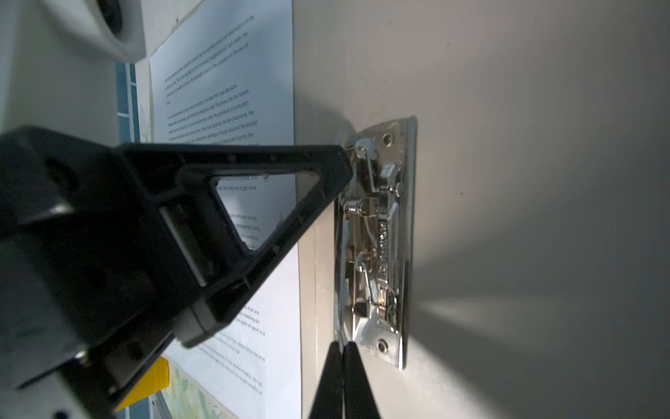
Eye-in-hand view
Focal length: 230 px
Input: is the camera less than 0.08 m away from the surface at <387, 289>
a. Yes
b. No
Output: b
Input: How far would I have to move to get from the surface at <98, 227> to the surface at <466, 352> in a straight line?
a. 0.118 m
b. 0.084 m
Output: a
Input: If you measured straight from the surface at <219, 394> to the surface at <417, 236> with a ruler, what would you get?
a. 0.138 m
b. 0.248 m
c. 0.447 m
d. 0.077 m
Output: b
Input: Give me the direct distance from the surface at <193, 154> to the surface at <387, 289>.
a. 0.207 m
b. 0.133 m
c. 0.086 m
Output: c
Input: Okay, the surface at <219, 394> versus the surface at <366, 348>: which one's closer to the camera?
a. the surface at <366, 348>
b. the surface at <219, 394>
Output: a
Input: Give me the range from the camera to the surface at <417, 236>.
a. 0.057 m
b. 0.091 m
Output: b
Input: distance from camera to the surface at <193, 154>?
a. 0.038 m
b. 0.076 m
c. 0.154 m
Output: b
